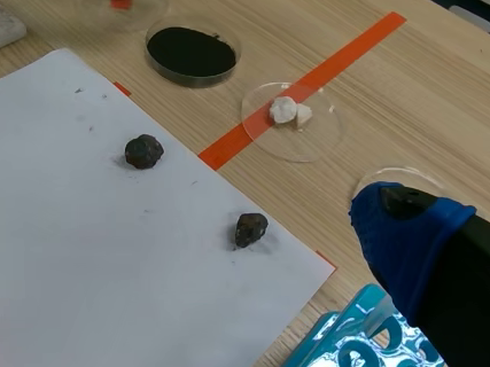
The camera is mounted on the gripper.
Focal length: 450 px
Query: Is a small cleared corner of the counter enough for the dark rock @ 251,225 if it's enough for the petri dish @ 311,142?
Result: yes
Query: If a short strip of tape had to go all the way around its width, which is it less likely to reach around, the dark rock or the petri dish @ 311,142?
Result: the petri dish
